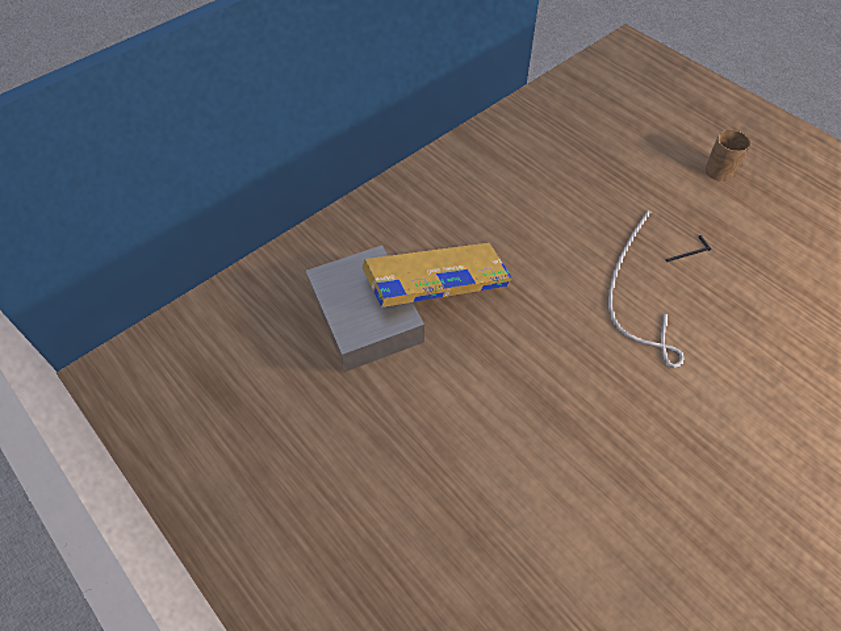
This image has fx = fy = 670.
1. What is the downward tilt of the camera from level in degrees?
56 deg.
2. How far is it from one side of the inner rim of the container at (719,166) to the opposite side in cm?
3.5 cm.
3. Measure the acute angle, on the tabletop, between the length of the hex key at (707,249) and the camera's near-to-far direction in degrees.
72 deg.
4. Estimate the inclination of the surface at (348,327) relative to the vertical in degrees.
90 deg.
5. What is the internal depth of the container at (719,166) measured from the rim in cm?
4.1 cm.
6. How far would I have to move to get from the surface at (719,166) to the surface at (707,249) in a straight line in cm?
12.0 cm.
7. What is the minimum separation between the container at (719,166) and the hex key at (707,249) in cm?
9.9 cm.
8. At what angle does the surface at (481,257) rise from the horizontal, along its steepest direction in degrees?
17 deg.
